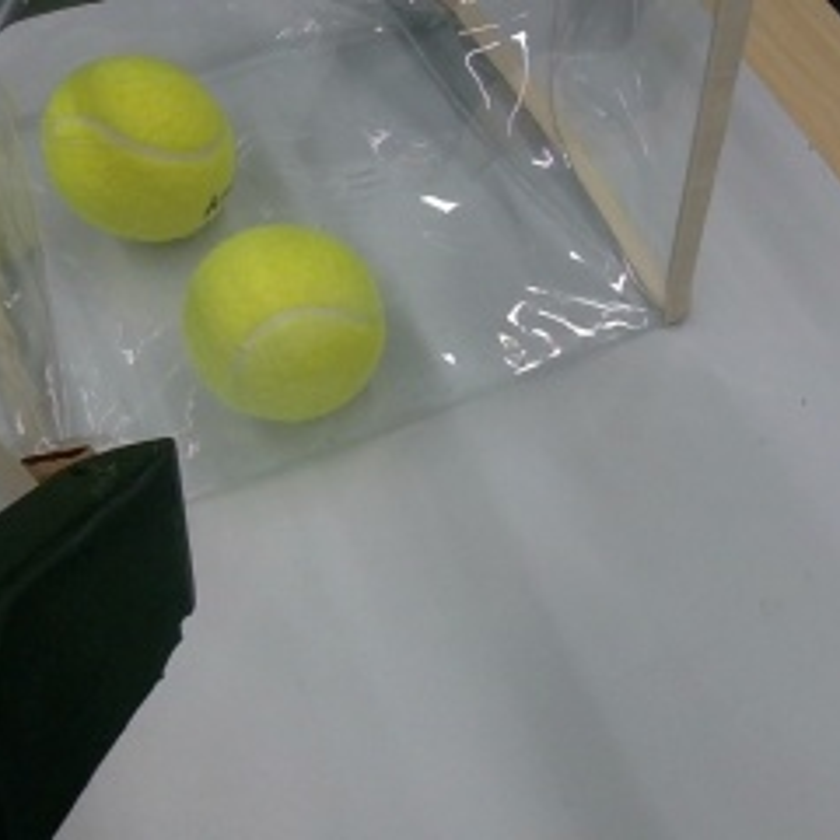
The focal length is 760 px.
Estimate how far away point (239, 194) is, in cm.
32.6
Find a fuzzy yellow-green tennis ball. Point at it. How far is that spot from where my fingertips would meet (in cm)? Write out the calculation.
Where the fingertips would meet: at (552, 463), depth ≈ 11.2 cm
Fuzzy yellow-green tennis ball: at (134, 127), depth ≈ 26.4 cm
Forward = object depth - fingertip depth = 26.4 - 11.2 = 15.2 cm
Right of the fingertips ≈ -13.4 cm
Down from the fingertips ≈ -10.8 cm
Distance = √(forward² + right² + down²) = √(15.2² + (-13.4)² + (-10.8)²) = 23.0 cm
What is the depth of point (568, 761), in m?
0.240
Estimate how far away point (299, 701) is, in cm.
24.1
